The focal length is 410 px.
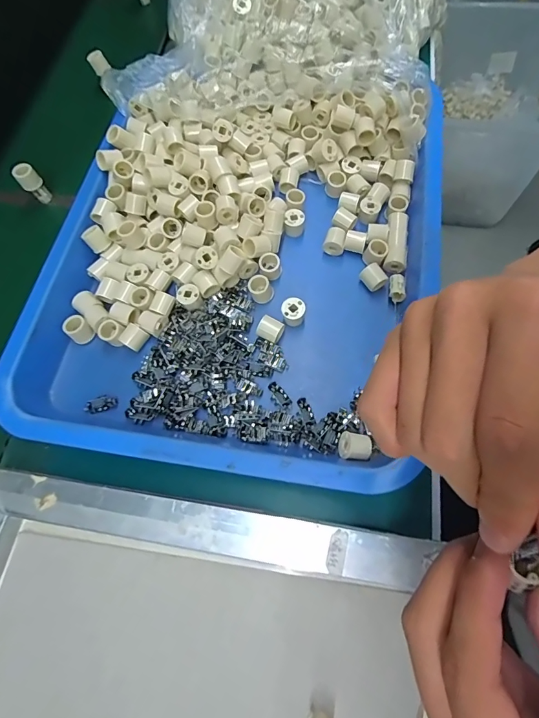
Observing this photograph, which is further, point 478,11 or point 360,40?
point 478,11

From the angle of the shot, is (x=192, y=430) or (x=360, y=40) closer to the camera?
(x=192, y=430)

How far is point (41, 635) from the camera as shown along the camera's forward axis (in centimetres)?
31.9

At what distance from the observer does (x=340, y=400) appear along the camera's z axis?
32.9cm

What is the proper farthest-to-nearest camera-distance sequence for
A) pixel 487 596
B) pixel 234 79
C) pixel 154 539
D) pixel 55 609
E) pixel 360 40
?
pixel 234 79
pixel 360 40
pixel 55 609
pixel 154 539
pixel 487 596

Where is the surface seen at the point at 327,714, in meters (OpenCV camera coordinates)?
(0.037, 0.224, 0.269)

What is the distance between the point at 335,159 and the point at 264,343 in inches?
8.06

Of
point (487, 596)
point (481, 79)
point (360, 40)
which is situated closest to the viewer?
point (487, 596)

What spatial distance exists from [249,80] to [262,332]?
297 millimetres

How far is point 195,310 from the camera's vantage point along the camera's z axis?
36.4 centimetres

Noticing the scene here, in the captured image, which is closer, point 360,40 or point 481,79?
point 360,40

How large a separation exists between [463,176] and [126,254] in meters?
1.011

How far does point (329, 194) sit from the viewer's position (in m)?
0.402

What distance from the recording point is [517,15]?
102.4cm

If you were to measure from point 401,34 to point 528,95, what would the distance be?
33.22 inches

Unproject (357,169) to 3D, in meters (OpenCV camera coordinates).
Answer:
(0.089, -0.193, 0.393)

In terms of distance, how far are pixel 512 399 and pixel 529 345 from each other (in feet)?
0.058

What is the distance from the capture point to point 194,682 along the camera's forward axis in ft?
1.064

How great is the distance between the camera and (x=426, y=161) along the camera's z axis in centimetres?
37.5

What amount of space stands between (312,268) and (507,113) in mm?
1043

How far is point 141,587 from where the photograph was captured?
1.163 ft

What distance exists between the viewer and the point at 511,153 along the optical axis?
963 millimetres

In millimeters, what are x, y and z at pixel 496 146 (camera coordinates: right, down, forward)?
(559, -527, 933)
